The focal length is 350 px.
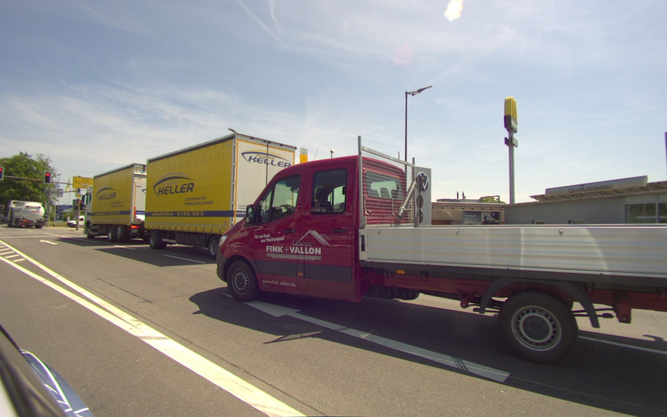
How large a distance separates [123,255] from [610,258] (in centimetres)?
1455

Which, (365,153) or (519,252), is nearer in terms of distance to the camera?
(519,252)

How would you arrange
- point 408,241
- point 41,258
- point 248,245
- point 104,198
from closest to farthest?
point 408,241 < point 248,245 < point 41,258 < point 104,198

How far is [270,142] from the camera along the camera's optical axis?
11661 mm

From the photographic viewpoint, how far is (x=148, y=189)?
15783 mm

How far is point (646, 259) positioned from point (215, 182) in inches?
427

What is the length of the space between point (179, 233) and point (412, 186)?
450 inches

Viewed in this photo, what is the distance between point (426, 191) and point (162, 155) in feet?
43.0

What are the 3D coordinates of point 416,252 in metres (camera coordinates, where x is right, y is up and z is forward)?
(1.03, -0.51, 4.03)

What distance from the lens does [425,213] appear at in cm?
518

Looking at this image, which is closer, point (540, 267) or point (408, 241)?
point (540, 267)

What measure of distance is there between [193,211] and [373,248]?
9.89 metres

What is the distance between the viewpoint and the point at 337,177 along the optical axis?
4838 millimetres

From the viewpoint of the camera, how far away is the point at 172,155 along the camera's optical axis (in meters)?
14.2

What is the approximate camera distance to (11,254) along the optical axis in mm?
13349

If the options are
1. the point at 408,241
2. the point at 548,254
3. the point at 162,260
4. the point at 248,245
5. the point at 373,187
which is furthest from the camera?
the point at 162,260

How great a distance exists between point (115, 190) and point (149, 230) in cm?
568

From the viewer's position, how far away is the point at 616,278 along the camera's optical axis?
3051mm

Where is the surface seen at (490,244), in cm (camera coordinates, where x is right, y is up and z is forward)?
(168, -37, 361)

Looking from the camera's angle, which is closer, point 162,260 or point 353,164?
point 353,164

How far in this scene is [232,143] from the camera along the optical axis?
35.6 ft

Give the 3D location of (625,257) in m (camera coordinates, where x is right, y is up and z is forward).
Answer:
(2.58, -0.42, 3.01)

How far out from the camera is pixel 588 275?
10.4 feet
